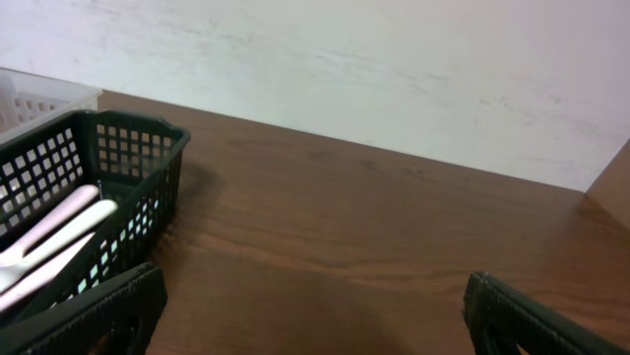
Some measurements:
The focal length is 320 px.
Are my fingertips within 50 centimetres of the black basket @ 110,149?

yes

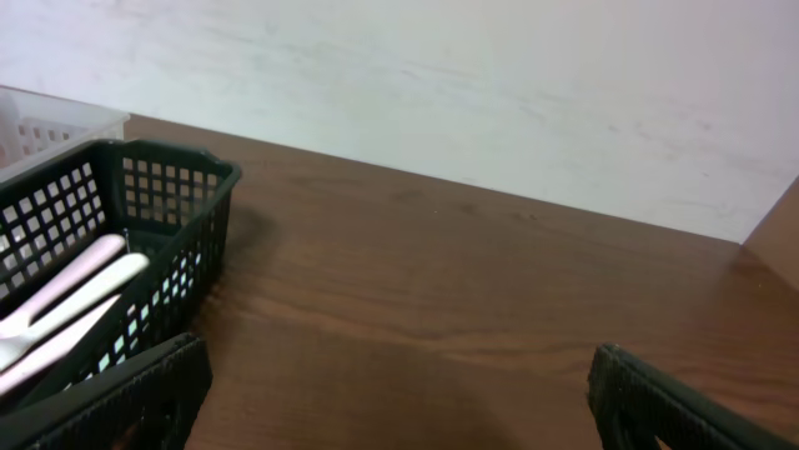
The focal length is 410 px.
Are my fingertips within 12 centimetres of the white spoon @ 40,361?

no

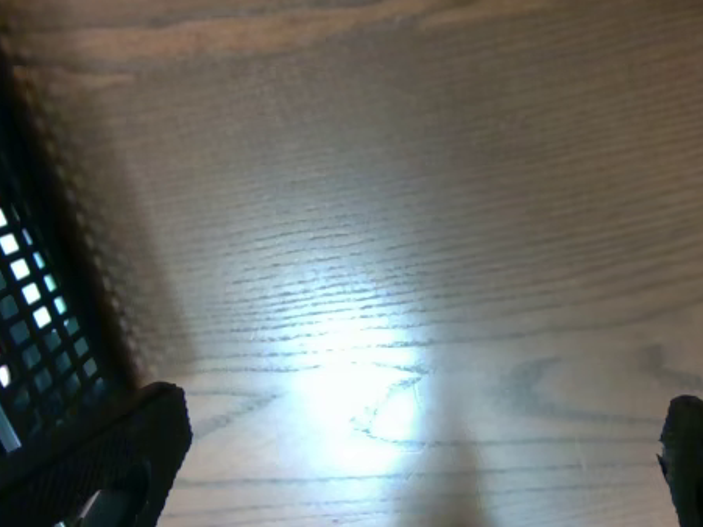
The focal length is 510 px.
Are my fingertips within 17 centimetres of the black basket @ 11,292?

no

